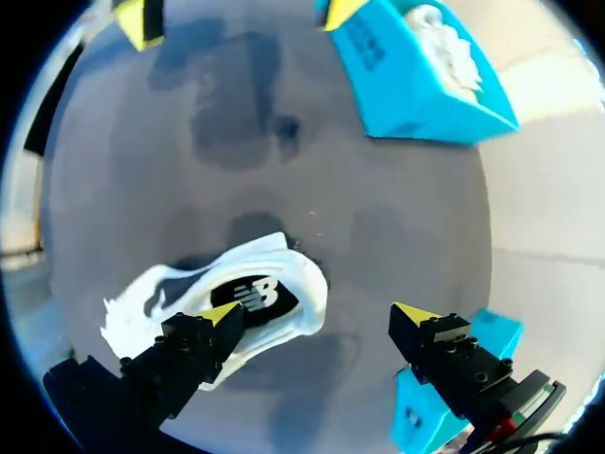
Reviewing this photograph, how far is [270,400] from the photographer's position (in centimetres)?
23.3

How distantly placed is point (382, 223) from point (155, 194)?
29.4 cm

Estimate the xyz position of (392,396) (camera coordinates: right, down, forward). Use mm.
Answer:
(181, 354, 286)

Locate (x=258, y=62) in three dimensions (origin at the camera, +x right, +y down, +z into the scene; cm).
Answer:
(-6.8, -23.6, 22.0)

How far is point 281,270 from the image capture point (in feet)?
0.456

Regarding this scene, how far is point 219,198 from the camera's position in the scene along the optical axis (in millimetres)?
218

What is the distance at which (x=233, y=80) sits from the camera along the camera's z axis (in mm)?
215

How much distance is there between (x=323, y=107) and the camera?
0.793 feet

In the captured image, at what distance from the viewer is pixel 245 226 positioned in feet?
0.737

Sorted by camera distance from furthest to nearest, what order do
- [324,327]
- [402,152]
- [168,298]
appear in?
[402,152] → [324,327] → [168,298]

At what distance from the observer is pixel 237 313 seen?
10.0 centimetres

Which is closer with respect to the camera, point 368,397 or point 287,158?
point 287,158

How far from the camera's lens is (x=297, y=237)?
0.780ft

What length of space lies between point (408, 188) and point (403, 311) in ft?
0.764

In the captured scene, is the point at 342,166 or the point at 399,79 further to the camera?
the point at 342,166

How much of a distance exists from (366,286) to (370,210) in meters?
0.102

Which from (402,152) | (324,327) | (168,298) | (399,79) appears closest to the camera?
(399,79)

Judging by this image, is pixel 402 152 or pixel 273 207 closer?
pixel 273 207

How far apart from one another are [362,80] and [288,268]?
0.854ft

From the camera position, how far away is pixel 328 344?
25.0 cm

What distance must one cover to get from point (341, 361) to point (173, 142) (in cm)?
37.9

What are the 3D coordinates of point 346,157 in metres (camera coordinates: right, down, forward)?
(0.055, -0.089, 0.249)

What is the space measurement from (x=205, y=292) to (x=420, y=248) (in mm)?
294
